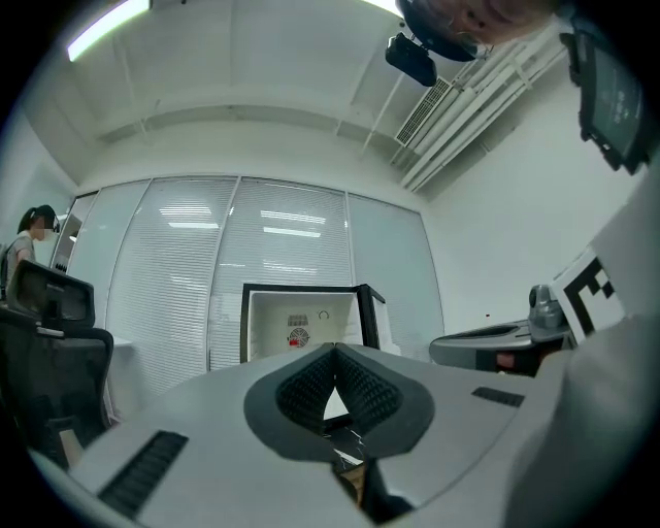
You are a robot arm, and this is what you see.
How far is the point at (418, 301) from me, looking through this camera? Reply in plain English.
Depth: 56.2 inches.
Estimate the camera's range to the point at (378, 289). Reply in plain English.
About 52.8 inches.
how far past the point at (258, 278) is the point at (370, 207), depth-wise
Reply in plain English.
The point at (370, 207) is farther by 20.8 inches.
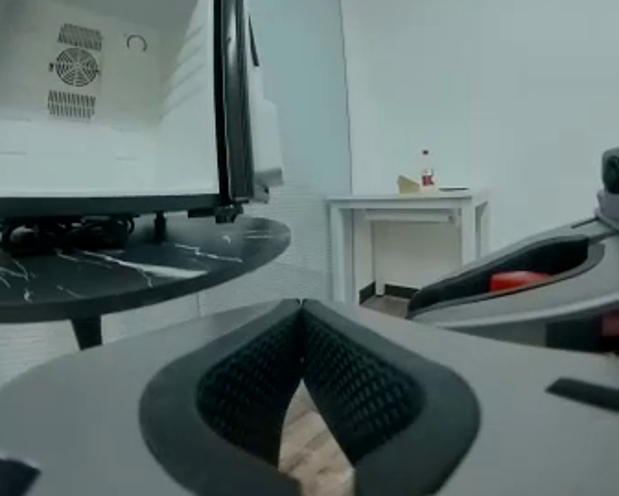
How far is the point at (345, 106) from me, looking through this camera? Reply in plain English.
Depth: 66.1 inches.
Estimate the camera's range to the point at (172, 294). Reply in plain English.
About 8.7 inches.
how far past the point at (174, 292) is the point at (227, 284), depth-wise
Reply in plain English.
The point at (227, 284) is farther by 37.1 inches.
